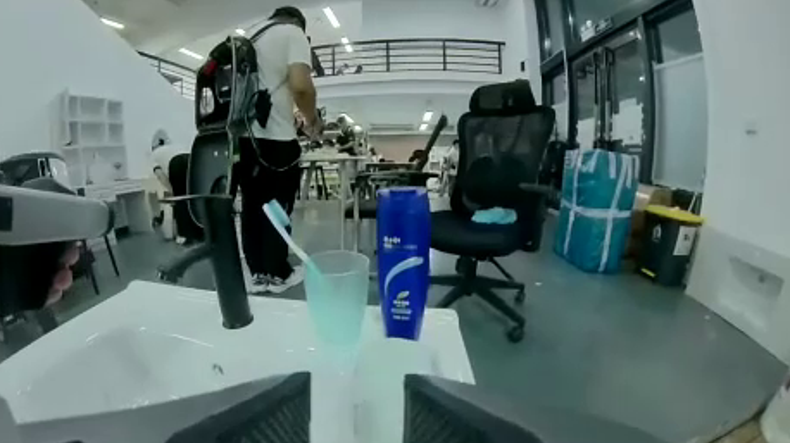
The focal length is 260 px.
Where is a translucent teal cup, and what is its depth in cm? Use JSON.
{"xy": [333, 292], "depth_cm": 26.8}
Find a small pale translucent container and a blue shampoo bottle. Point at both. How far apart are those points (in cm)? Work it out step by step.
Small pale translucent container: pixel (380, 400), depth ≈ 20.3 cm
Blue shampoo bottle: pixel (402, 243), depth ≈ 25.3 cm
Gap in the image plane ≈ 13.7 cm
Depth gap = 25.3 - 20.3 = 5.0 cm
Total distance = sqrt(gap in the image plane^2 + depth gap^2) = sqrt(13.7^2 + 5.0^2) = 14.6 cm
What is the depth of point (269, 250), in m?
1.348
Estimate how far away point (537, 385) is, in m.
0.769
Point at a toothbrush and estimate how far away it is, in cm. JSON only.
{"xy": [280, 223], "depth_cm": 27.6}
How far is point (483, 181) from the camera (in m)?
1.209
